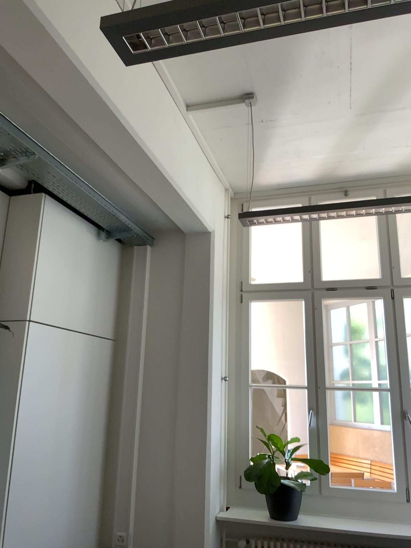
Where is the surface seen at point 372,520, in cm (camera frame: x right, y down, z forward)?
(121, 182, 332)

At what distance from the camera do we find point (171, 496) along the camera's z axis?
325cm

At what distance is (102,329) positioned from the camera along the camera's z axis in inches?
141

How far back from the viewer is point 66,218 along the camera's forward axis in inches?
124

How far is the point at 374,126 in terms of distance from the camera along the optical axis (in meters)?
3.15

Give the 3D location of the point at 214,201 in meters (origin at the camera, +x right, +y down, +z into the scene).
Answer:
(0.08, -0.56, 3.82)

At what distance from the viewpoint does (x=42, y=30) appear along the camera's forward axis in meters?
1.66

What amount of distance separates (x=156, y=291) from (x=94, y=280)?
52 centimetres

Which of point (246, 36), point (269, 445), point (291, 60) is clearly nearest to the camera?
point (246, 36)

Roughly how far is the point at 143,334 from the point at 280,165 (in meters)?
1.76

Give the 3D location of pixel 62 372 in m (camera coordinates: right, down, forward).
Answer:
(-0.93, 0.68, 3.00)

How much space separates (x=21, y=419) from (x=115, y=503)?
1.21 meters

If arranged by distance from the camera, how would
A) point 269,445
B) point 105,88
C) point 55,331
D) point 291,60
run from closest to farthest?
point 105,88 → point 291,60 → point 55,331 → point 269,445

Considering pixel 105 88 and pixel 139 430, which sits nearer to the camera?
pixel 105 88

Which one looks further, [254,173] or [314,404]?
[254,173]

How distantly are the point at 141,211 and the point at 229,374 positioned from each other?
1524mm

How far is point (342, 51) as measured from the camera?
246 cm

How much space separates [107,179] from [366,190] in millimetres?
2295

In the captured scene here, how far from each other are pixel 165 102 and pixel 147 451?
8.02 ft

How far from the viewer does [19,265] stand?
2.81 meters

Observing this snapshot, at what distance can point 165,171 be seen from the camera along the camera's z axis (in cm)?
278

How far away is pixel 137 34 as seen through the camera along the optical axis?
1.20m

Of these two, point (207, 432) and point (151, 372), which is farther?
point (151, 372)
